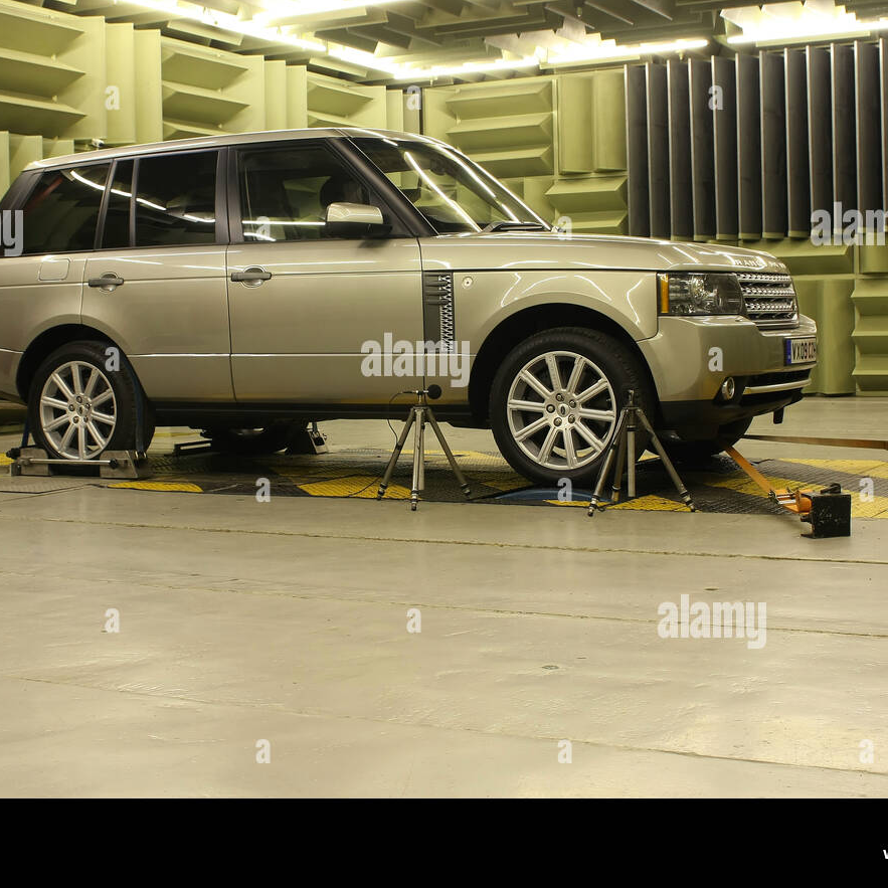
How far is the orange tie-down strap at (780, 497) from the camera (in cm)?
508.6
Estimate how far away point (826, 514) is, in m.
4.625
